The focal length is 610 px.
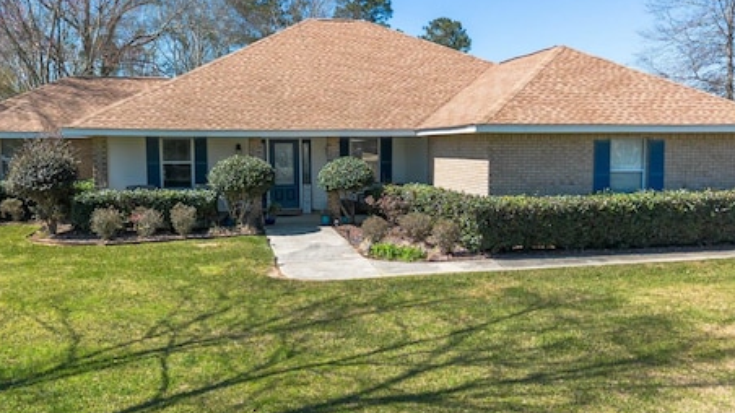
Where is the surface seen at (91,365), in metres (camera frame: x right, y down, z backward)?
(-2.74, 1.57, -5.91)

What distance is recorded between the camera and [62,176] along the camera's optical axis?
1399 cm

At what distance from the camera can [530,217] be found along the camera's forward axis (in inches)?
457

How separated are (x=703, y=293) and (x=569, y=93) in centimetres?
709

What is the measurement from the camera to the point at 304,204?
719 inches

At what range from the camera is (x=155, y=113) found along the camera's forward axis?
53.1 feet

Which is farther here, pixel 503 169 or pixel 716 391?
pixel 503 169

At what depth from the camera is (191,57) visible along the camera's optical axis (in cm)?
3677

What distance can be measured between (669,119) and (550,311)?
8287 mm

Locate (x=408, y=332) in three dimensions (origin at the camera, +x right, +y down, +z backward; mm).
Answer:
(473, 1450, -6992)

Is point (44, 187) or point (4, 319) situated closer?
point (4, 319)

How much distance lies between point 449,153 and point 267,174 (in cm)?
485

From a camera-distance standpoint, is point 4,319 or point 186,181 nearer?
point 4,319

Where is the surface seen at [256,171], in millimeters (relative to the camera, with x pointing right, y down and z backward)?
(-2681, -840, -14447)

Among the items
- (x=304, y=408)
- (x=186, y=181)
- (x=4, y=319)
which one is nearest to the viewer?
(x=304, y=408)

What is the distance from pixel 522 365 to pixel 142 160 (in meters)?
13.3

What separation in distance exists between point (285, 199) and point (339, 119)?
293cm

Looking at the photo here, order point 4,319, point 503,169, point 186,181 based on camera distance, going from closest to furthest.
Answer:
1. point 4,319
2. point 503,169
3. point 186,181

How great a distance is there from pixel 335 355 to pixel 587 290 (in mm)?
4526

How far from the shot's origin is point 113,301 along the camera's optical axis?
27.5 feet

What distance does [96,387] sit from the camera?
17.5 feet

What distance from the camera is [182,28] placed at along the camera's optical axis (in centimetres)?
3391

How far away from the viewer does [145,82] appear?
23.4 metres
